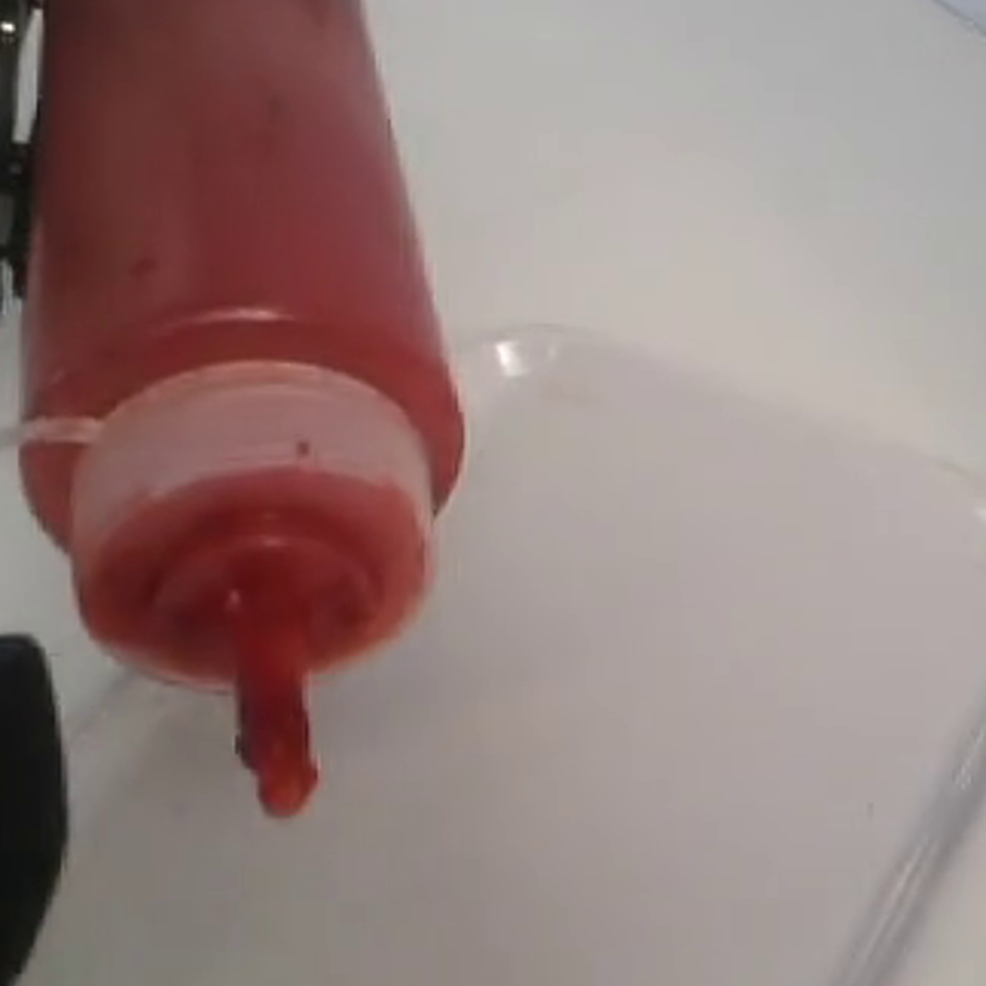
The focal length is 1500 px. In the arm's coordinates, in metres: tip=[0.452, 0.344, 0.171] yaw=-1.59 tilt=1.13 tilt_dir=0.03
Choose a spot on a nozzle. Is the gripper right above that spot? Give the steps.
Nozzle: pixel (273, 718)
Where the gripper would land: below the picture
Error right in the picture ≈ -0.040 m
Error up in the picture ≈ 0.034 m
Picture right, in the arm's axes = (cos(yaw), sin(yaw)) = (cos(-1.59), sin(-1.59)) = (-0.019, -1.000)
Picture up, in the arm's axes = (-sin(yaw), cos(yaw)) = (1.000, -0.019)
Move = error right × picture right + error up × picture up = -0.040 × (-0.019, -1.000) + 0.034 × (1.000, -0.019) = (0.035, 0.039) m
Goal = tip + move = (0.452, 0.344) + (0.035, 0.039) = (0.487, 0.383) m
Distance to move = √(0.035² + 0.039²) = 0.052 m
Lined up (within 0.02 m)? 0.052 ≥ 0.02, so no
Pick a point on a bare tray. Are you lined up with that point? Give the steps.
Bare tray: pixel (767, 740)
Where the gripper would land: below the picture
Error right in the picture ≈ 0.028 m
Error up in the picture ≈ 0.123 m
Picture right, in the arm's axes = (cos(yaw), sin(yaw)) = (cos(-1.59), sin(-1.59)) = (-0.019, -1.000)
Picture up, in the arm's axes = (-sin(yaw), cos(yaw)) = (1.000, -0.019)
Move = error right × picture right + error up × picture up = 0.028 × (-0.019, -1.000) + 0.123 × (1.000, -0.019) = (0.122, -0.030) m
Goal = tip + move = (0.452, 0.344) + (0.122, -0.030) = (0.574, 0.314) m
Distance to move = √(0.122² + (-0.030)²) = 0.126 m
Lined up (within 0.02 m)? 0.126 ≥ 0.02, so no
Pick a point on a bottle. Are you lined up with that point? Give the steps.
Bottle: pixel (221, 248)
Where the gripper would land: below the picture
Error right in the picture ≈ -0.052 m
Error up in the picture ≈ 0.095 m
Picture right, in the arm's axes = (cos(yaw), sin(yaw)) = (cos(-1.59), sin(-1.59)) = (-0.019, -1.000)
Picture up, in the arm's axes = (-sin(yaw), cos(yaw)) = (1.000, -0.019)
Move = error right × picture right + error up × picture up = -0.052 × (-0.019, -1.000) + 0.095 × (1.000, -0.019) = (0.096, 0.050) m
Goal = tip + move = (0.452, 0.344) + (0.096, 0.050) = (0.548, 0.394) m
Distance to move = √(0.096² + 0.050²) = 0.108 m
Lined up (within 0.02 m)? 0.108 ≥ 0.02, so no
